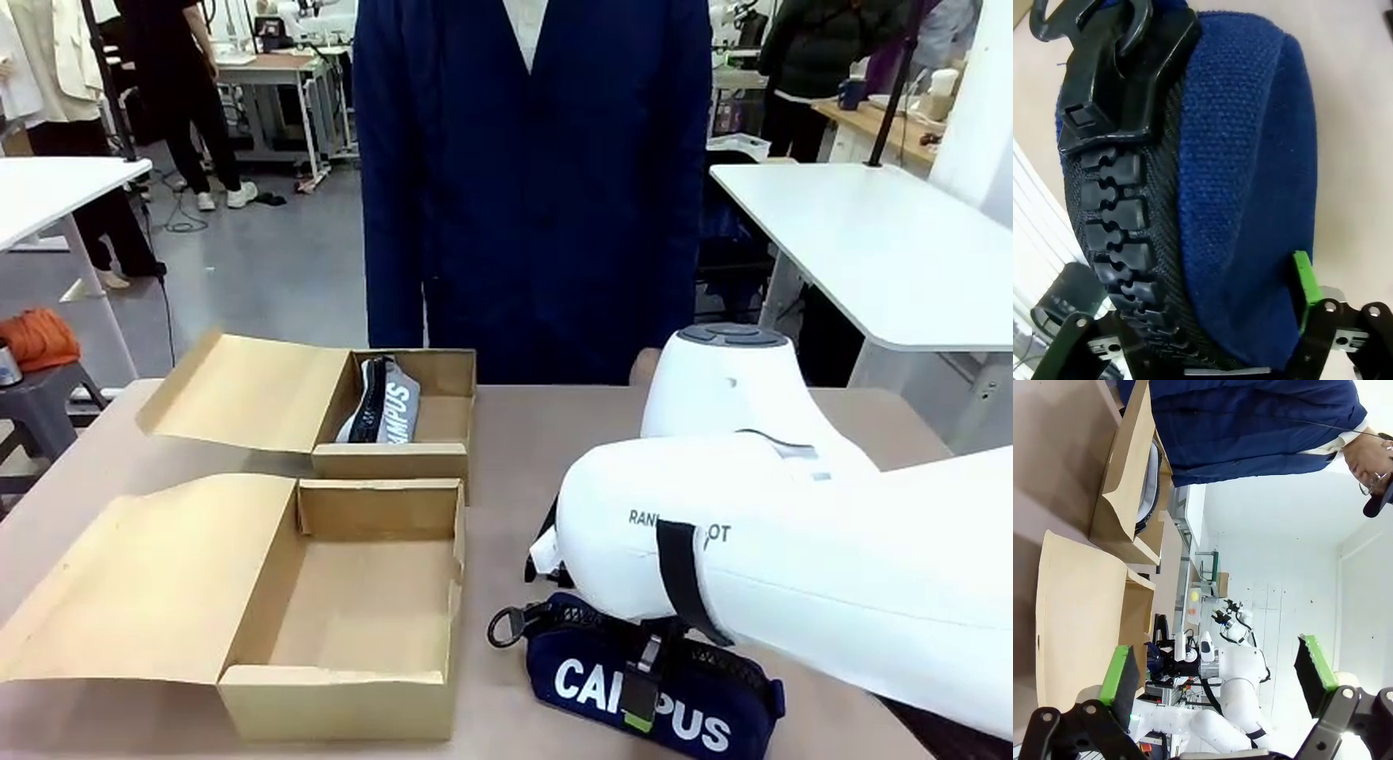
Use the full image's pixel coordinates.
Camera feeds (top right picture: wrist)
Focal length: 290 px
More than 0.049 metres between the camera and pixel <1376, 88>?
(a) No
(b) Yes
(b) Yes
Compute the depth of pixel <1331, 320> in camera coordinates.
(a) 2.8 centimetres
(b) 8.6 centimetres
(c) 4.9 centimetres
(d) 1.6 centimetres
(b) 8.6 centimetres
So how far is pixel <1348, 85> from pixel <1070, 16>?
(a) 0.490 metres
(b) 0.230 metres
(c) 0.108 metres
(c) 0.108 metres
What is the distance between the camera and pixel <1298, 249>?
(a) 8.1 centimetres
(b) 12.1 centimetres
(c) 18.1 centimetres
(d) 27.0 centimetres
(b) 12.1 centimetres
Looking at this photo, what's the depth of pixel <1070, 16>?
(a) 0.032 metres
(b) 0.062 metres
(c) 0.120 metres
(b) 0.062 metres
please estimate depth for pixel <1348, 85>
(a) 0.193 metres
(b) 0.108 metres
(b) 0.108 metres
